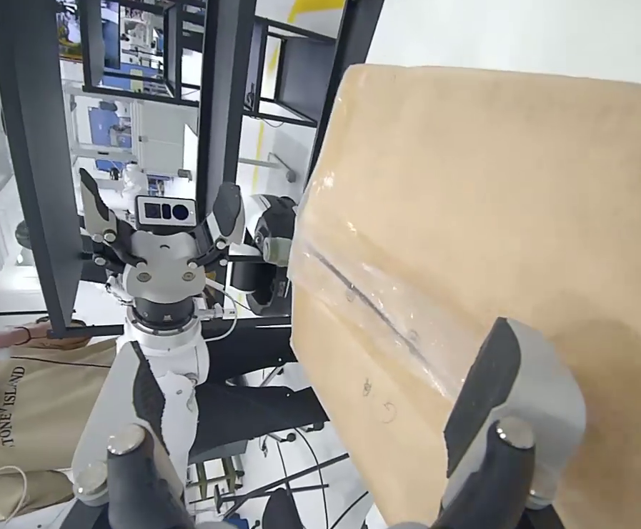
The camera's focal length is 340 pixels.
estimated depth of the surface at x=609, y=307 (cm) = 10
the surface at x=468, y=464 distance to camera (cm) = 7
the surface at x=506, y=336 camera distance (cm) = 8
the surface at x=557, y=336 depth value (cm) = 11
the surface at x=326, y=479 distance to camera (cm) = 156
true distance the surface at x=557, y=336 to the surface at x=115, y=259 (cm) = 33
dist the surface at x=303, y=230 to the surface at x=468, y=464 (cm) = 23
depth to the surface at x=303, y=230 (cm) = 29
